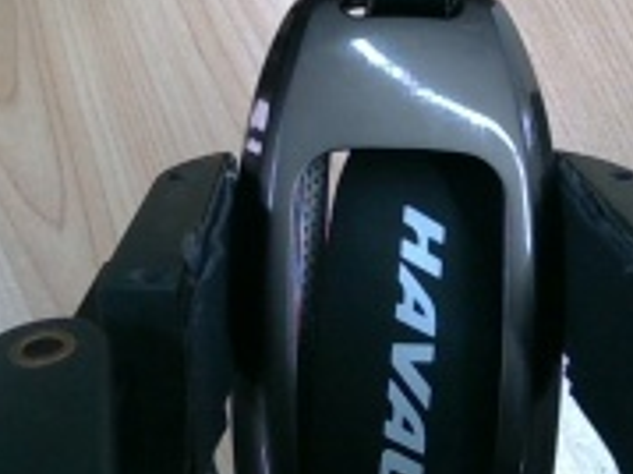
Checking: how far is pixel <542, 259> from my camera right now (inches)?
3.3 inches, roughly.
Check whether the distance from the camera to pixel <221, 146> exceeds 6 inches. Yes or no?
yes
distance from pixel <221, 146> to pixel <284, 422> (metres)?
I get 0.138 metres.
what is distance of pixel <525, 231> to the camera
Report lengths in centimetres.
I'd estimate 8.4 centimetres.
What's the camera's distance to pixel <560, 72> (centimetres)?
Close to 21.6 centimetres.
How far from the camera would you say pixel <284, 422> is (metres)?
Maybe 0.087 metres.
